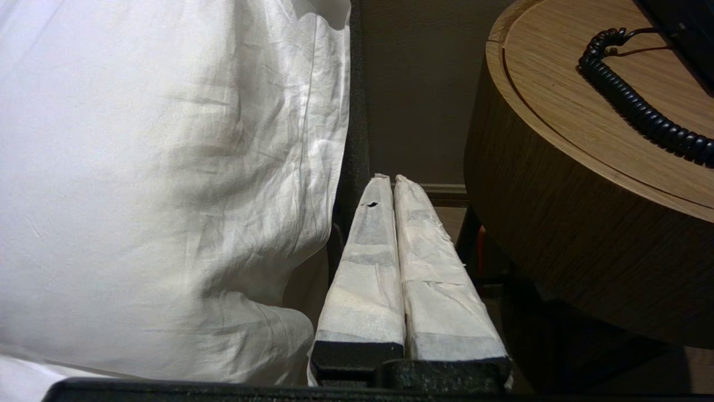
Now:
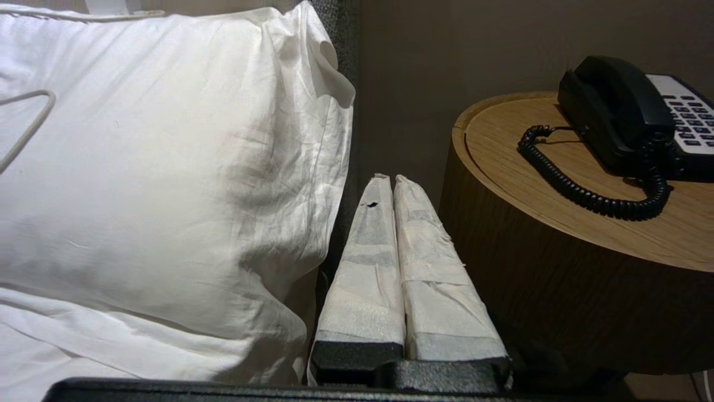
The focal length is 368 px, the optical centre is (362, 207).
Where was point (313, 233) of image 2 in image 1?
[309, 212]
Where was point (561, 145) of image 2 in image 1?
[640, 56]
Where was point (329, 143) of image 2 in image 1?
[321, 83]
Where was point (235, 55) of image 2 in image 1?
out of view
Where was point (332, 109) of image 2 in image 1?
[320, 33]
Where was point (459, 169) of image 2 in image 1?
[498, 105]
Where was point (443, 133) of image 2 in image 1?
[467, 40]
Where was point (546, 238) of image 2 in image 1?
[625, 206]
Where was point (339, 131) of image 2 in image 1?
[333, 65]
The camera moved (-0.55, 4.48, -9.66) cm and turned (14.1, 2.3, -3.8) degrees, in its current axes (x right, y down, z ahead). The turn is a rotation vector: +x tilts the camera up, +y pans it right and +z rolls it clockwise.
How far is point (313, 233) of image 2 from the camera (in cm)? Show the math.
In image 1: (309, 212)
Lens distortion: small
Without the rotation = (309, 212) rotated by (-14.1, -2.3, 3.8) degrees = (288, 301)
Shift in y = 301 - 233 = 68 px
Pixels from centre = 301 - 207 = 94 px
Depth = (focal length * move down - pixels from centre * move ahead) / shift = (368 * 4.48 - 94 * (-9.66)) / 68 = (1648.64 - (-908.04)) / 68 = 2556.68 / 68 = 37.6 cm
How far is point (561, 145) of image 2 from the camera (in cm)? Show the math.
In image 1: (640, 56)
Lens distortion: small
Without the rotation = (640, 56) rotated by (-14.1, -2.3, 3.8) degrees = (608, 173)
Shift in x = 608 - 561 = 47 px
Pixels from centre = 608 - 362 = 246 px
Depth = (focal length * move right - pixels from centre * move ahead) / shift = (368 * (-0.55) - 246 * (-9.66)) / 47 = (-202.4 - (-2376.36)) / 47 = 2173.96 / 47 = 46.3 cm
